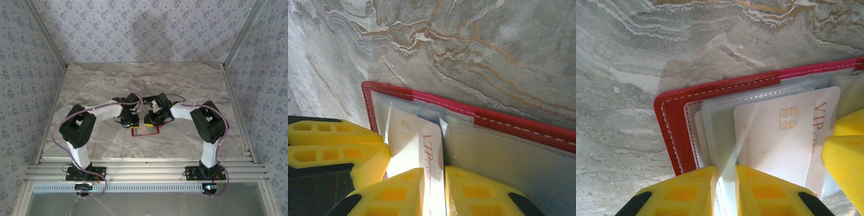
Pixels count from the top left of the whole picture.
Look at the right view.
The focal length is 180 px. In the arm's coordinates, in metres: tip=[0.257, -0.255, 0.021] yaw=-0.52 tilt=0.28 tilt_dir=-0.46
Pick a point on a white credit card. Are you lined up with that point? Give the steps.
White credit card: at (778, 135)
Spot straight below the gripper: (724, 174)
Gap right in the picture: about 0.029 m
Gap up in the picture: about 0.020 m
Picture right, in the arm's axes = (cos(yaw), sin(yaw)) = (cos(-0.52), sin(-0.52)) = (0.868, -0.497)
Picture up, in the arm's axes = (-sin(yaw), cos(yaw)) = (0.497, 0.868)
Move = gap right * picture right + gap up * picture up = 0.029 * (0.868, -0.497) + 0.020 * (0.497, 0.868) = (0.035, 0.003) m
Goal = tip + move = (0.257, -0.255) + (0.035, 0.003) = (0.292, -0.252) m
Length of the move = sqrt(0.035^2 + 0.003^2) = 0.035 m
Lined up (within 0.02 m)? 0.035 >= 0.02, so no
